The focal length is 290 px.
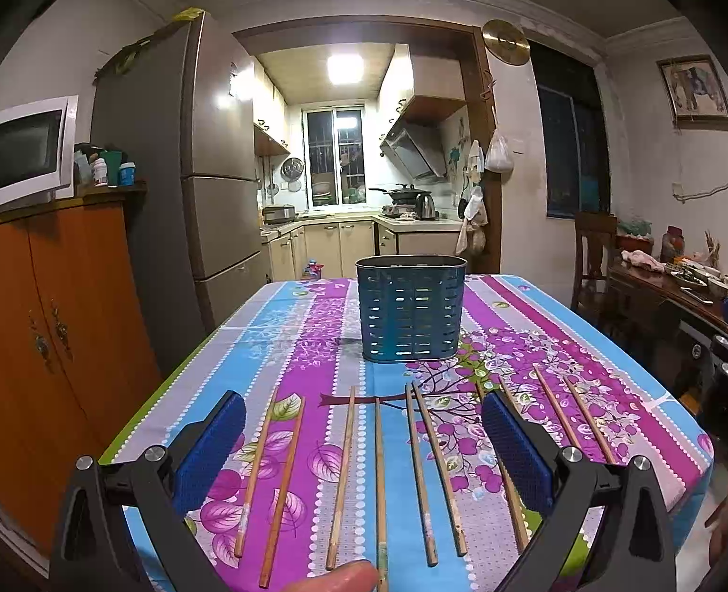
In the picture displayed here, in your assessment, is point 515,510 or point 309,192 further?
point 309,192

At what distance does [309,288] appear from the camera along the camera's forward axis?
0.782 metres

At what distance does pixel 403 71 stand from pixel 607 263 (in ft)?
6.640

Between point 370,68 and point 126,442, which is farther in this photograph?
point 370,68

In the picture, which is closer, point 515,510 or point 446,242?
point 515,510

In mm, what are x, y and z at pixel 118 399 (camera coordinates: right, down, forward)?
(-759, 313, 622)

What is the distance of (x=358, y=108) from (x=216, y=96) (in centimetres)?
296.3

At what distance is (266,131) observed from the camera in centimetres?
216.8

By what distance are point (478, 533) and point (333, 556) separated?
114 mm

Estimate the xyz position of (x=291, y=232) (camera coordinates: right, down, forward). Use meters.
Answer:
(-0.638, -0.561, 2.478)

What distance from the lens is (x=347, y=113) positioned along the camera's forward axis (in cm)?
326.3

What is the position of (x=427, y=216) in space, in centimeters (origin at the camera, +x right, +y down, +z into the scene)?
(48.6, -61.3, 215.5)

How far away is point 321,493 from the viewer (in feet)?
0.702

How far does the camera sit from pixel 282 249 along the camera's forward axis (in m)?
2.100

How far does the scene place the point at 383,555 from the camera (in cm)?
15.1

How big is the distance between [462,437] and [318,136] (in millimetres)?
3828

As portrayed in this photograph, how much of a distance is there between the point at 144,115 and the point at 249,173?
60.1 centimetres

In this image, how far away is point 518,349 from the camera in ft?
1.389

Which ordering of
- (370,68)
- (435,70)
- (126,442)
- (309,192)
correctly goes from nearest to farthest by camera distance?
(126,442) → (435,70) → (370,68) → (309,192)

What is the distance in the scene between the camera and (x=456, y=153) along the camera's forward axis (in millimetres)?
1975

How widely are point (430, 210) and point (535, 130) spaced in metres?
1.028

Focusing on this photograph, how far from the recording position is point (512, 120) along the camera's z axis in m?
1.341

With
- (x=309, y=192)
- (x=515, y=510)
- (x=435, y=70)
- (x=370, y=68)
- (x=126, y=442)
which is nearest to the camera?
(x=515, y=510)
